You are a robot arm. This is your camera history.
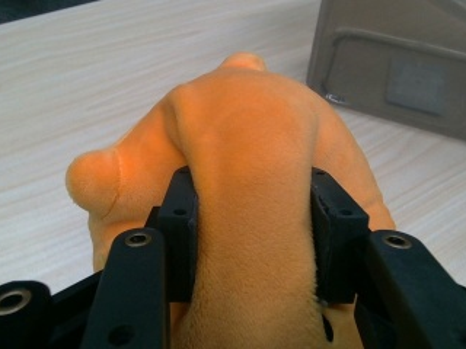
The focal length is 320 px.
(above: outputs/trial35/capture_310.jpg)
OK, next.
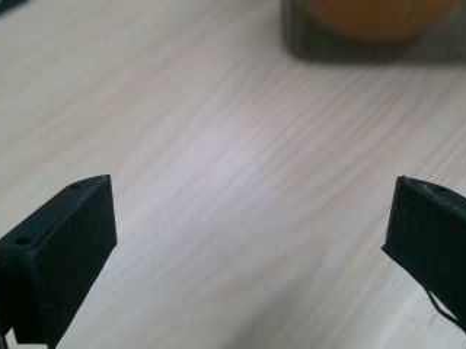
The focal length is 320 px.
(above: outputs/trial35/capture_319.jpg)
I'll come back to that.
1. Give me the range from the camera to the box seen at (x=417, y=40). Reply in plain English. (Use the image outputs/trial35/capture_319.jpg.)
The camera is 0.237 metres from the box seen at (x=417, y=40).
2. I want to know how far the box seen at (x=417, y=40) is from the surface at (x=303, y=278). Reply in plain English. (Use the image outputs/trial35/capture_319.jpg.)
Estimated: 0.198 metres.
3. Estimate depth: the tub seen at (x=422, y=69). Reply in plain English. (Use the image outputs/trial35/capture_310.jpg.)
It's 0.323 metres away.
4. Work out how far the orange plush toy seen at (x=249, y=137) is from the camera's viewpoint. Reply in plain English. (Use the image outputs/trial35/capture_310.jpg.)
0.094 metres from the camera.
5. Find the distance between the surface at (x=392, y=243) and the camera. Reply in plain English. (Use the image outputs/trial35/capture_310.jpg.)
Approximately 0.070 metres.
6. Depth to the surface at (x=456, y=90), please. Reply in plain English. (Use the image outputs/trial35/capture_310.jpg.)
Depth: 0.307 metres.
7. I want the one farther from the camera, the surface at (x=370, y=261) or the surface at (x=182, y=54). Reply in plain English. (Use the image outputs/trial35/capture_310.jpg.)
The surface at (x=182, y=54), it's more distant.
